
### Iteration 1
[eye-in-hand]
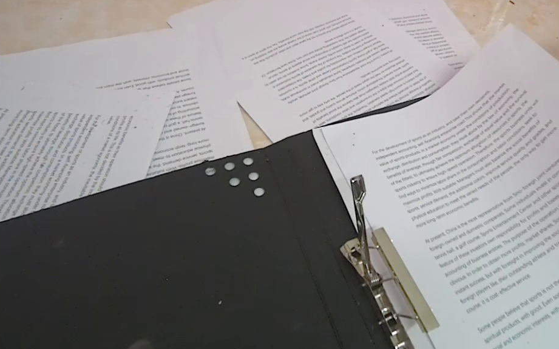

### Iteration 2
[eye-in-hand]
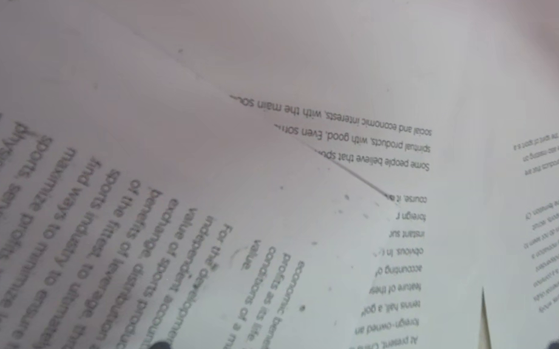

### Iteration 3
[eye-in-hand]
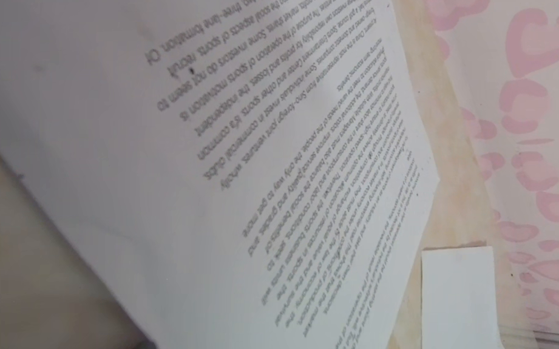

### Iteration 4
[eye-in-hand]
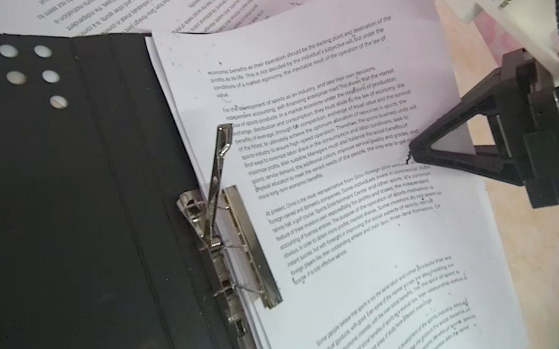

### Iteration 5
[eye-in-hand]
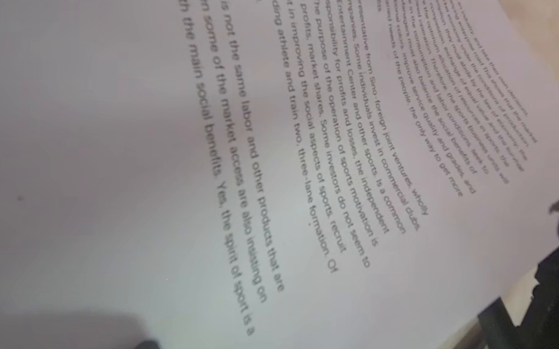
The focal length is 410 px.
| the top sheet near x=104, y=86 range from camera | 9cm |
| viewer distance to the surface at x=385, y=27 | 16cm |
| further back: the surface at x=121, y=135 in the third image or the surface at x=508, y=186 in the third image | the surface at x=508, y=186 in the third image |
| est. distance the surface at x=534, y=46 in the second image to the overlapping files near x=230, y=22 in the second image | 15cm |
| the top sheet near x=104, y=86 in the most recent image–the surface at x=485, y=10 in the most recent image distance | 21cm |
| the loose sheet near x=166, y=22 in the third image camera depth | 11cm |
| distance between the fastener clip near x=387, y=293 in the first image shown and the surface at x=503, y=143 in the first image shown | 17cm |
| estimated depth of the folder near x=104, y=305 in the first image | 28cm |
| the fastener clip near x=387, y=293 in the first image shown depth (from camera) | 27cm |
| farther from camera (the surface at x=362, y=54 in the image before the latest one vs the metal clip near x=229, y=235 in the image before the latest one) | the surface at x=362, y=54 in the image before the latest one |
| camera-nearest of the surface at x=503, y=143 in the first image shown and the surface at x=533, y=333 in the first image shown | the surface at x=533, y=333 in the first image shown |
